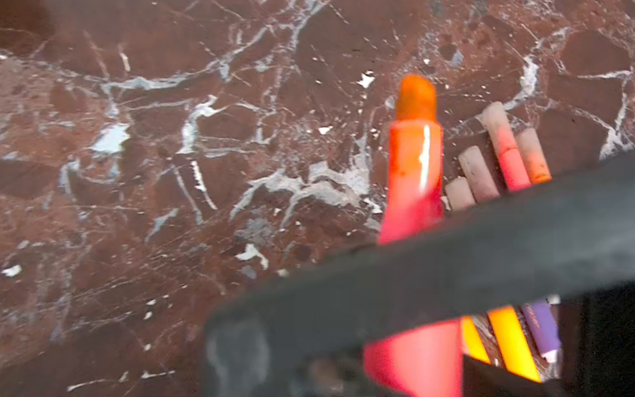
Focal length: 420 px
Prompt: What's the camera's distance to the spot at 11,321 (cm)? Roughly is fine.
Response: about 23 cm

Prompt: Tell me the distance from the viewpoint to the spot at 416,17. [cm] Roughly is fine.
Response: about 33 cm

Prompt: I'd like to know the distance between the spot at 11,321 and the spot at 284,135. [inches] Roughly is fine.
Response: about 6 in

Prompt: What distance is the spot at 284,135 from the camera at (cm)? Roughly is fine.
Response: about 28 cm

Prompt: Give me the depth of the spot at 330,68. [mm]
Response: about 304 mm

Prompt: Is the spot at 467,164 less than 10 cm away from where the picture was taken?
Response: no

